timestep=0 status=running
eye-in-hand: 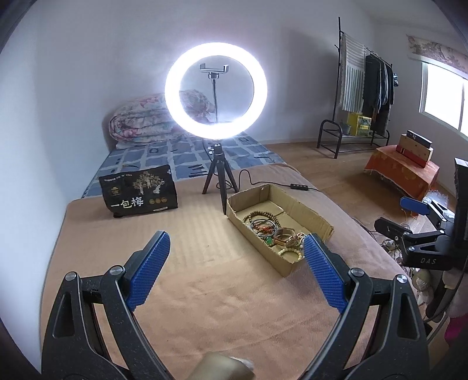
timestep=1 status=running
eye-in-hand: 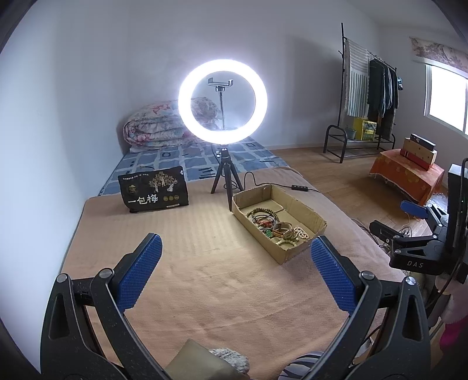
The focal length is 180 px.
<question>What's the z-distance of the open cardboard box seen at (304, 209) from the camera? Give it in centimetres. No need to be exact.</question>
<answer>Approx. 51 cm.</answer>
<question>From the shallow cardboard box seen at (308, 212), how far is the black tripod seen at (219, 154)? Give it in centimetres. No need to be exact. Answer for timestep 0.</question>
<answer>Approx. 29 cm.</answer>
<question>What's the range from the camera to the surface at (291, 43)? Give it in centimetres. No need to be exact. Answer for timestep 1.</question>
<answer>Approx. 148 cm.</answer>
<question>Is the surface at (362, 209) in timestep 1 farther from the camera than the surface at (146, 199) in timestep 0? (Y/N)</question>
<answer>Y.</answer>
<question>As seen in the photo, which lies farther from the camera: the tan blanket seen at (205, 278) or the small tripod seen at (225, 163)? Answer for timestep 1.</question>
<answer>The small tripod.</answer>
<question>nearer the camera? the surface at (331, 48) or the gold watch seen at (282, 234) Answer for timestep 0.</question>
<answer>The gold watch seen at (282, 234).</answer>
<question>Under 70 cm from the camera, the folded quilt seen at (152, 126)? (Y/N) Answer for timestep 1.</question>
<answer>N.</answer>
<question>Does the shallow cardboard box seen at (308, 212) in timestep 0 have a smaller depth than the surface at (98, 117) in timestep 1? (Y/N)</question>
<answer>Y.</answer>
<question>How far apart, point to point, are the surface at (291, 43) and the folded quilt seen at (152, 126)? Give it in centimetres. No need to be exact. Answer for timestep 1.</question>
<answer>Approx. 172 cm.</answer>
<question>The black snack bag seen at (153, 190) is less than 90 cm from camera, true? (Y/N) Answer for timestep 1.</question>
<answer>Y.</answer>
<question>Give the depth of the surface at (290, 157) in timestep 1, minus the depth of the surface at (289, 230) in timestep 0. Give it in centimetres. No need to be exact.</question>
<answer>145 cm.</answer>
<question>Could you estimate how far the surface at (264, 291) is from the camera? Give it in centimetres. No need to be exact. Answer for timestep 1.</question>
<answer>Approx. 34 cm.</answer>
